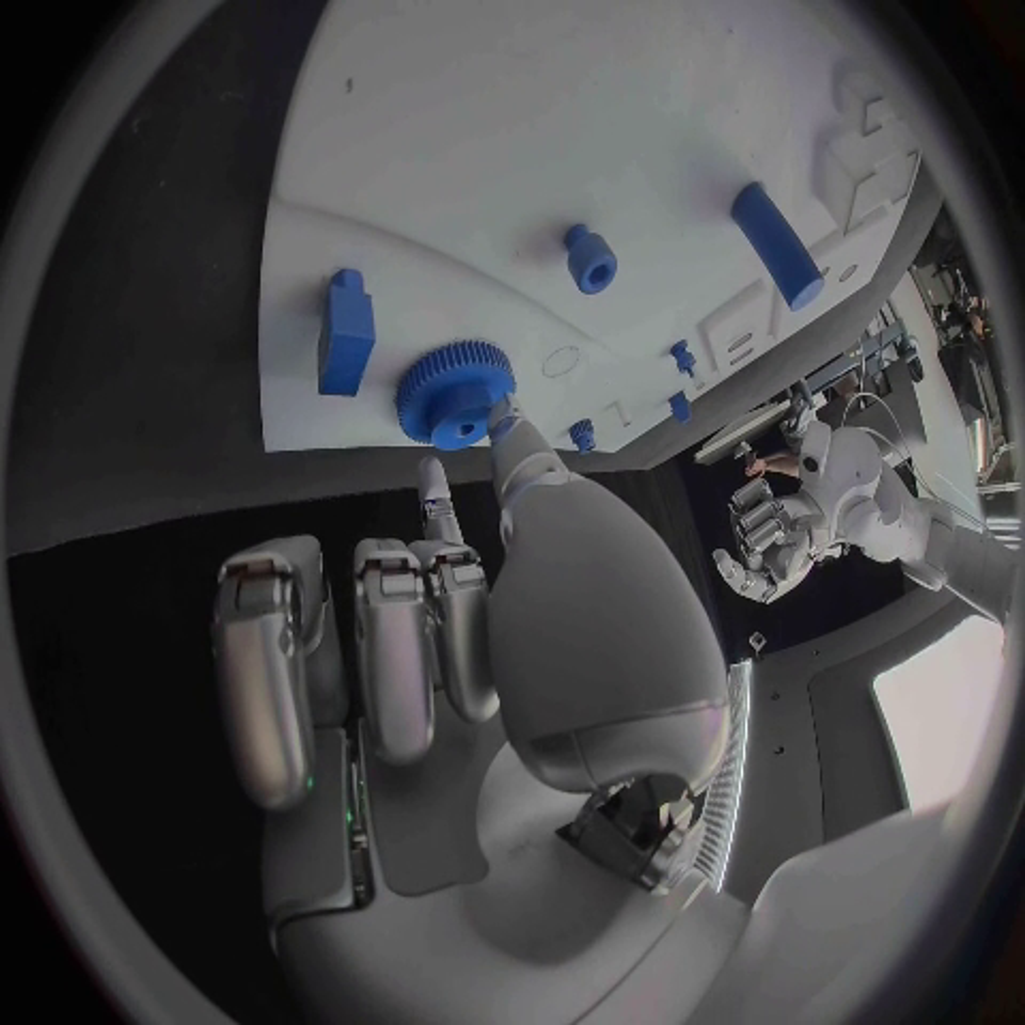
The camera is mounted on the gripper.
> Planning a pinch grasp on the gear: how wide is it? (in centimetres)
5.5 cm
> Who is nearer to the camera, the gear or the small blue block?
the small blue block
